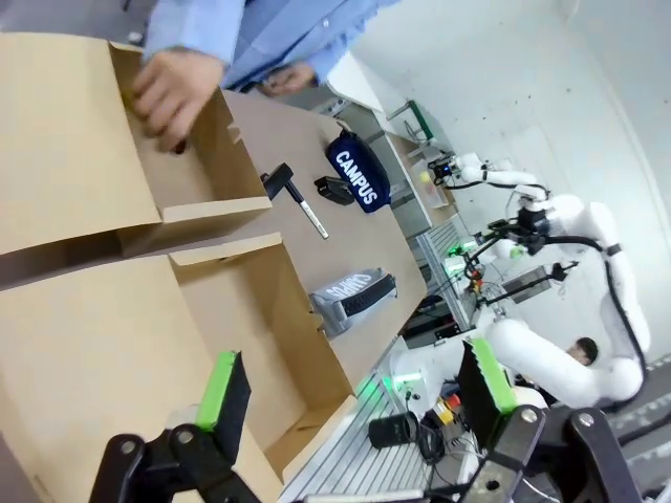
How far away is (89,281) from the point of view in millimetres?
236

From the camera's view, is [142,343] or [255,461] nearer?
[142,343]

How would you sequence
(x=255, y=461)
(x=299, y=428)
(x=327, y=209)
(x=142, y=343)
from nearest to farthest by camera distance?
(x=142, y=343) → (x=255, y=461) → (x=299, y=428) → (x=327, y=209)

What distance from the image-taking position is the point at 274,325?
0.516 m

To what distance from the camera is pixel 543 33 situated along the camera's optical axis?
8.927 feet

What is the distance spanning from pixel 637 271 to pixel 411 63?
294.5cm

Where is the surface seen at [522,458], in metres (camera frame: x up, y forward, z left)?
(-0.047, 0.073, -0.044)

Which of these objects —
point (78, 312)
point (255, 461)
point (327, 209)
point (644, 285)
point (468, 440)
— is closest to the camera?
point (78, 312)

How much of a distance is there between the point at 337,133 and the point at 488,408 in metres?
1.032

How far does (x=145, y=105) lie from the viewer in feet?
1.157

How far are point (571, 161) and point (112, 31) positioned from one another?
11.696 feet

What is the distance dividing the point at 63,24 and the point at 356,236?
162.0cm

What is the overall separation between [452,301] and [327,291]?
5.553 ft

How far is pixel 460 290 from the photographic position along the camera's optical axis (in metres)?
2.234

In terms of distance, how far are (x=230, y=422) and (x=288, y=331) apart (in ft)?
1.323

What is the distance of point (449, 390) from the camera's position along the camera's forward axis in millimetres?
1082

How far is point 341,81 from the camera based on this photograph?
1.384 m

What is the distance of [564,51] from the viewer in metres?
2.689

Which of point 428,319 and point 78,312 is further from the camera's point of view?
point 428,319

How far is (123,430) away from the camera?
208 millimetres

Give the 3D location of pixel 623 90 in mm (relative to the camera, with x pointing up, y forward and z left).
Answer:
(1508, 2495, -2607)

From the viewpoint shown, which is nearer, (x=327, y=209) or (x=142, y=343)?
(x=142, y=343)

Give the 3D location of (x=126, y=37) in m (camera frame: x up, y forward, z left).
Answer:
(1.076, 1.441, 1.022)
